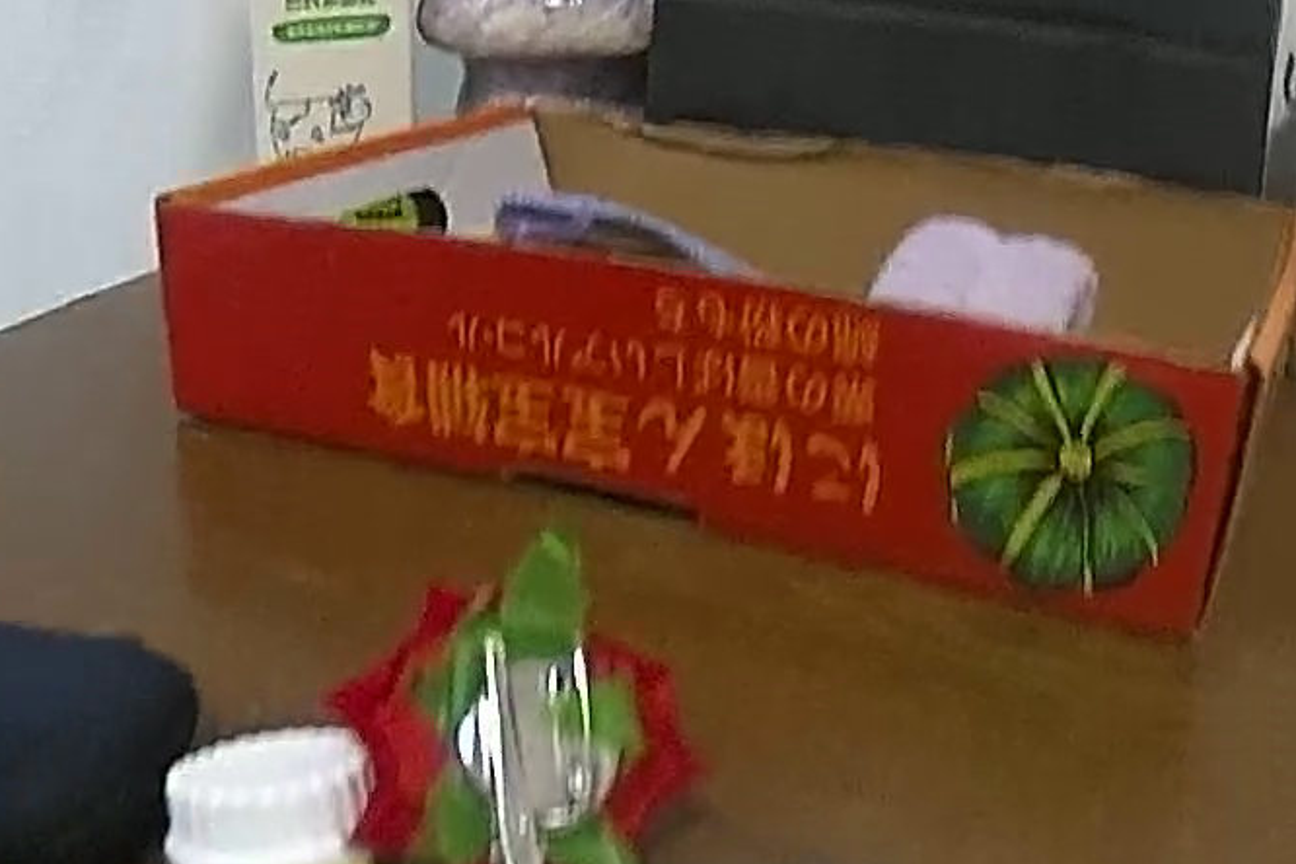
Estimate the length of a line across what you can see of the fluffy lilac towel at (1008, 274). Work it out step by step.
Actual size ≈ 5.7 cm
Endpoints: (890, 254), (1095, 289)
Size in pixels = √((1095 − 890)² + (289 − 254)²) = 208 px
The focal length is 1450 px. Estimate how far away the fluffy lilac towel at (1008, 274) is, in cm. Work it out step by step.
Depth = focal length × actual size / size in pixels = 1450 × 5.7 / 208 = 39.7 cm
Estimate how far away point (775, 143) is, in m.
0.566
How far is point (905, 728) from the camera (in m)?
0.303
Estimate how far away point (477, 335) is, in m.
0.382
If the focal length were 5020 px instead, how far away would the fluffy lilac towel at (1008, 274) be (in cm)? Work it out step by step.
Depth = focal length × actual size / size in pixels = 5020 × 5.7 / 208 = 137.6 cm
